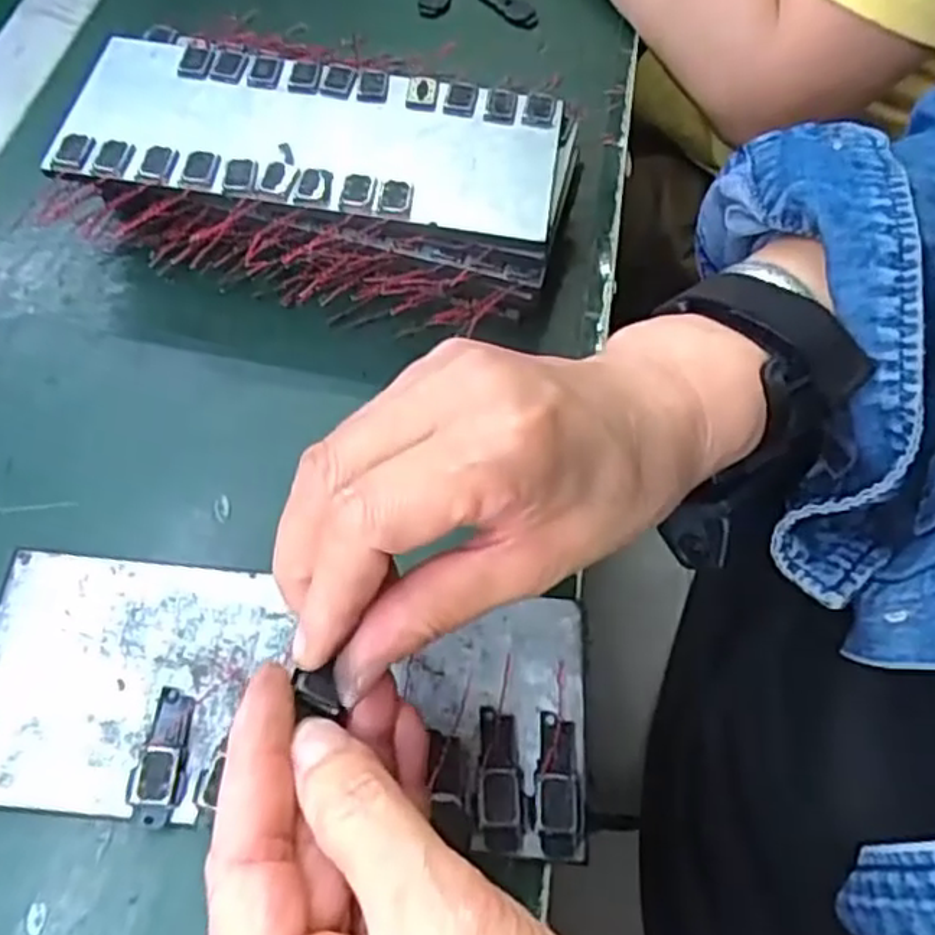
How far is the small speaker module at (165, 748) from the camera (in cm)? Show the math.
Endpoints: (188, 694), (142, 823)
Real span ≈ 4.3 cm
Span in the image = sqrt((188 - 142)^2 + (823 - 694)^2) = 137 px
Focal length ≈ 870 px
Distance from the camera = focal length * real span / span in the image = 870 * 4.3 / 137 = 27.3 cm
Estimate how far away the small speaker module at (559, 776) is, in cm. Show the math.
Endpoints: (554, 713), (560, 860)
Real span ≈ 4.6 cm
Span in the image = sqrt((560 - 554)^2 + (860 - 713)^2) = 147 px
Distance from the camera = focal length * real span / span in the image = 870 * 4.6 / 147 = 27.2 cm
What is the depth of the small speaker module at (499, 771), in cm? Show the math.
Endpoints: (500, 711), (499, 853)
Real span ≈ 4.5 cm
Span in the image = sqrt((500 - 499)^2 + (853 - 711)^2) = 142 px
Distance from the camera = focal length * real span / span in the image = 870 * 4.5 / 142 = 27.6 cm
